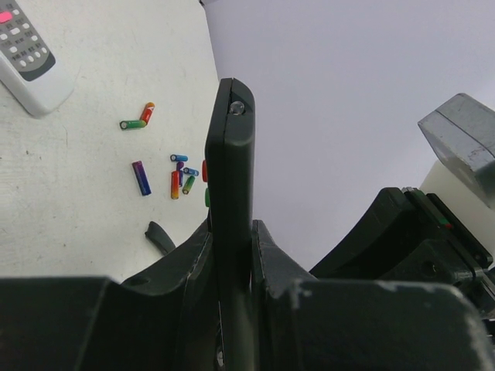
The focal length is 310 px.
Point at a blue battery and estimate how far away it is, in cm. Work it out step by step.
Location: (138, 166)
Endpoints: (136, 161), (147, 195)
Span in pixels = √((147 − 136)² + (195 − 161)²) = 36 px
Physical span ≈ 4.3 cm
Distance = focal length × physical span / span in pixels = 310 × 4.3 / 36 = 37.0 cm
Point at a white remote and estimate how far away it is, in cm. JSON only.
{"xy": [32, 73], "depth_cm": 23.2}
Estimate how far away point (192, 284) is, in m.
0.07
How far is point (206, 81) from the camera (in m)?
0.71
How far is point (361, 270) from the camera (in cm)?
18.9
